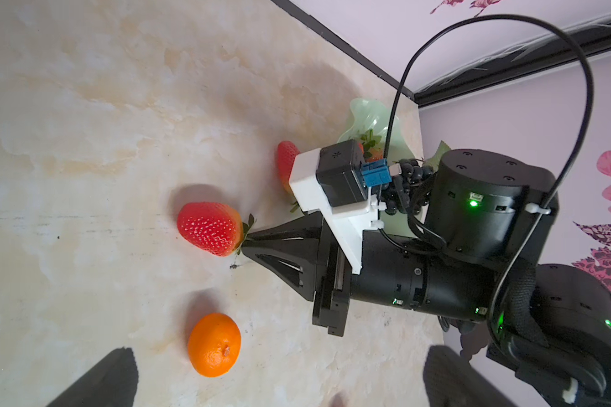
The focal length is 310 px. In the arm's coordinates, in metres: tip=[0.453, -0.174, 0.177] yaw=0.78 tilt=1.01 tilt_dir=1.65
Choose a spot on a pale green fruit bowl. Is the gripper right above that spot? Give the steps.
Pale green fruit bowl: pixel (368, 118)
Going straight down, the gripper lands at: (100, 316)
Gap right in the picture ≈ 0.290 m
Gap up in the picture ≈ 0.217 m
Picture right, in the arm's axes = (cos(yaw), sin(yaw)) = (cos(0.78), sin(0.78)) = (0.711, 0.703)
Picture up, in the arm's axes = (-sin(yaw), cos(yaw)) = (-0.703, 0.711)
Move = gap right × picture right + gap up × picture up = 0.290 × (0.711, 0.703) + 0.217 × (-0.703, 0.711) = (0.054, 0.358) m
New position = tip + move = (0.453, -0.174) + (0.054, 0.358) = (0.507, 0.184) m
Length of the move = √(0.054² + 0.358²) = 0.362 m
Lined up (within 0.02 m)? 0.362 ≥ 0.02, so no
